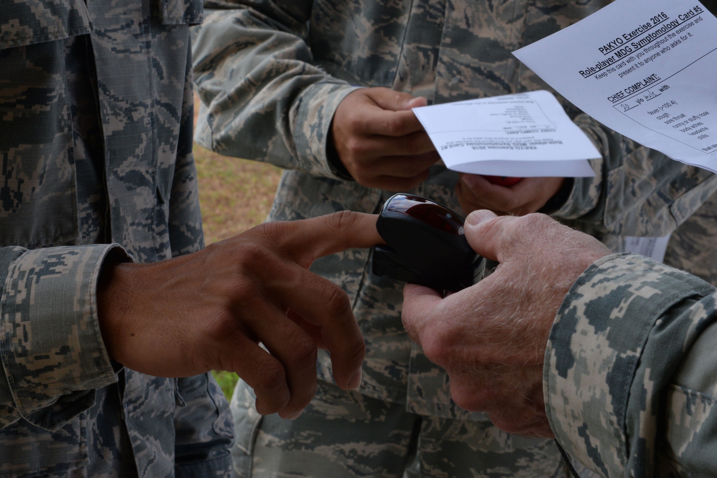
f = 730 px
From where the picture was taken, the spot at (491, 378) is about 0.38 m away.
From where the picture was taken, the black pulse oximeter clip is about 0.39 m away.
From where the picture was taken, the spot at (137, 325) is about 0.35 m away.
